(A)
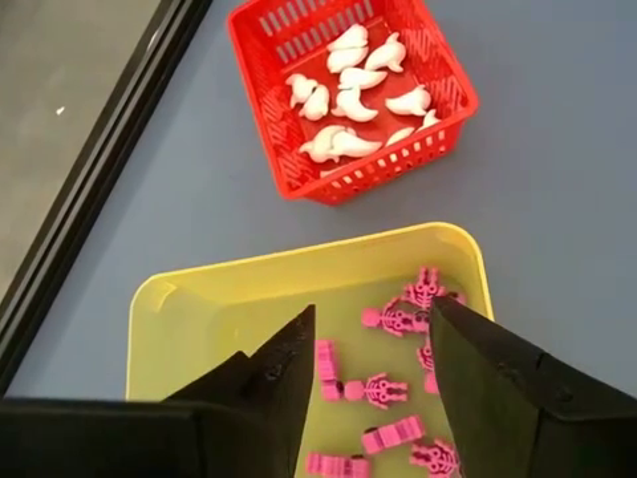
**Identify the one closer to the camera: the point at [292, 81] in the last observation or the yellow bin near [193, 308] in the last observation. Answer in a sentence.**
Of the two, the point at [292, 81] in the last observation and the yellow bin near [193, 308] in the last observation, the one nearest the camera is the yellow bin near [193, 308] in the last observation.

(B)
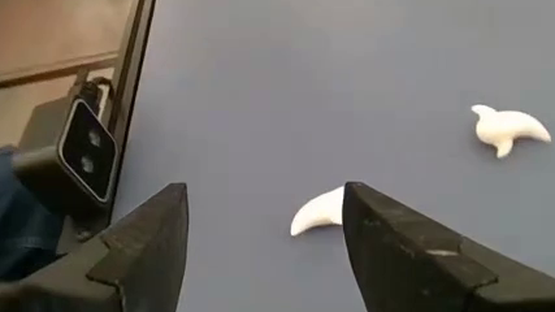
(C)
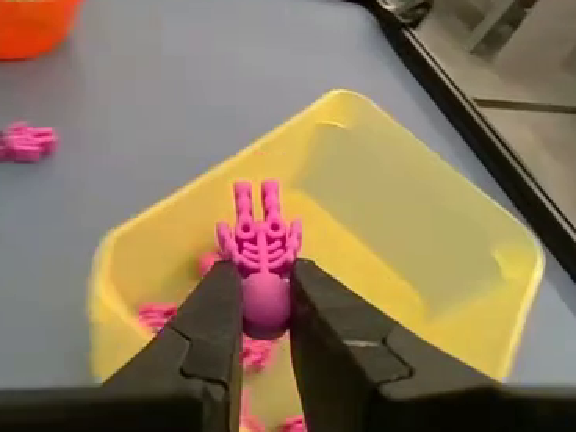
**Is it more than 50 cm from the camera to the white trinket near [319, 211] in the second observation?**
no

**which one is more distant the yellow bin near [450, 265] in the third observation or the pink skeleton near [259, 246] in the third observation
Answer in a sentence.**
Comparing the pink skeleton near [259, 246] in the third observation and the yellow bin near [450, 265] in the third observation, the more distant object is the yellow bin.

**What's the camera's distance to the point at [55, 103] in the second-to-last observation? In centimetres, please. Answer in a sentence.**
The point at [55, 103] in the second-to-last observation is at a depth of 20.0 cm.

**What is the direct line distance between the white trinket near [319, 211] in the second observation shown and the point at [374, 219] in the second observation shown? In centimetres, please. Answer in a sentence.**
The straight-line distance between the white trinket near [319, 211] in the second observation shown and the point at [374, 219] in the second observation shown is 10.4 cm.

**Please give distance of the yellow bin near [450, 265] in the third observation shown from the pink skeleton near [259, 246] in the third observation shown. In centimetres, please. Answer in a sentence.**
Between the yellow bin near [450, 265] in the third observation shown and the pink skeleton near [259, 246] in the third observation shown, the distance is 19.7 cm.

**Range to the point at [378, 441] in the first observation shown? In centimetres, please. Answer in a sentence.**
The z-distance from the camera to the point at [378, 441] in the first observation shown is 22.3 cm.

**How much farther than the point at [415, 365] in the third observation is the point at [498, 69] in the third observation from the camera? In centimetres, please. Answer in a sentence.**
Taking the point at [415, 365] in the third observation as the reference, the point at [498, 69] in the third observation is farther away by 304.9 cm.

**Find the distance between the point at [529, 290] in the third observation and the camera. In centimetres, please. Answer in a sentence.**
The distance from the camera to the point at [529, 290] in the third observation is 23.2 cm.

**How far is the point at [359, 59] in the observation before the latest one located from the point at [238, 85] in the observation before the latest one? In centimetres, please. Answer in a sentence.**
Measured point to point, the point at [359, 59] in the observation before the latest one and the point at [238, 85] in the observation before the latest one are 7.9 cm apart.

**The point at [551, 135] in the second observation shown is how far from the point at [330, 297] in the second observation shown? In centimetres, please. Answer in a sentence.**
Going straight from the point at [330, 297] in the second observation shown to the point at [551, 135] in the second observation shown covers 13.3 cm.

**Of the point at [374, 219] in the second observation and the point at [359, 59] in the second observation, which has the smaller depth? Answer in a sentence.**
Comparing the point at [374, 219] in the second observation with the point at [359, 59] in the second observation, the nearer to the camera is the point at [374, 219] in the second observation.

